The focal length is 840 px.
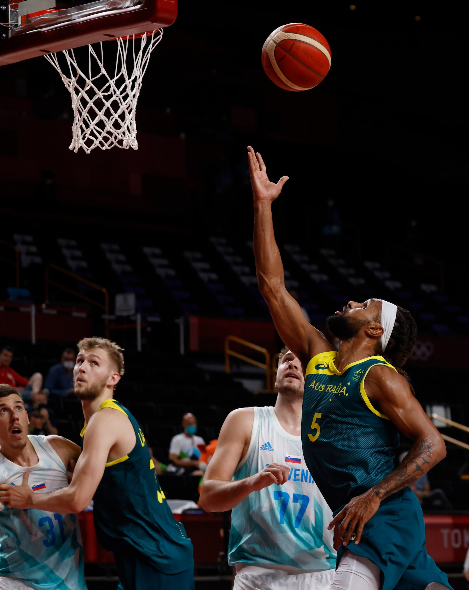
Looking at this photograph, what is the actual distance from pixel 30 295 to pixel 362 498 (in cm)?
1339

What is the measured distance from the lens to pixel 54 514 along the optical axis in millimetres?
4383

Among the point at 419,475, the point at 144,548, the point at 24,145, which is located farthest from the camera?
the point at 24,145

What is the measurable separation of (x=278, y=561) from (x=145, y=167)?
17.6m

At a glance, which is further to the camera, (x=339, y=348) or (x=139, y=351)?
(x=139, y=351)

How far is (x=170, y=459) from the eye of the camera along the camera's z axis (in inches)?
437

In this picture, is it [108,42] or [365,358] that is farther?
[108,42]

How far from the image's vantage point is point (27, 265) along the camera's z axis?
1684cm

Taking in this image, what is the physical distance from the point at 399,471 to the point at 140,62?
3474 mm

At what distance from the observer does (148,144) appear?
21180 millimetres

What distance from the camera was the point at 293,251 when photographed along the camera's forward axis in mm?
22077

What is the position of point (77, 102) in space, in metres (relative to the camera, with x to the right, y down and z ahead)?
(-1.07, -1.31, 5.73)

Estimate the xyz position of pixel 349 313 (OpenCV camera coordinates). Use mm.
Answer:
(525, 84, 3849)

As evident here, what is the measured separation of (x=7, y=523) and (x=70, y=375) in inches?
302

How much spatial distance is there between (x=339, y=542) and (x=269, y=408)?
1.47 meters

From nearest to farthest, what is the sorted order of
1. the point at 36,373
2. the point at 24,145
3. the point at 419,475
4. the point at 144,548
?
the point at 419,475
the point at 144,548
the point at 36,373
the point at 24,145

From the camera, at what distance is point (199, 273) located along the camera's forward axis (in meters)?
19.6

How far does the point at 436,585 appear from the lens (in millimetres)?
3394

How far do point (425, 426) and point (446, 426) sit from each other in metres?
13.1

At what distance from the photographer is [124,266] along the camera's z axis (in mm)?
18520

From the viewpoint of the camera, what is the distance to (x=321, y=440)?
3.60 meters

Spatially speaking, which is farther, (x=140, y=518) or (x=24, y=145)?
(x=24, y=145)

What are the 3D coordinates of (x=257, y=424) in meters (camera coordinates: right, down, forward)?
(0.13, 0.72, 4.66)
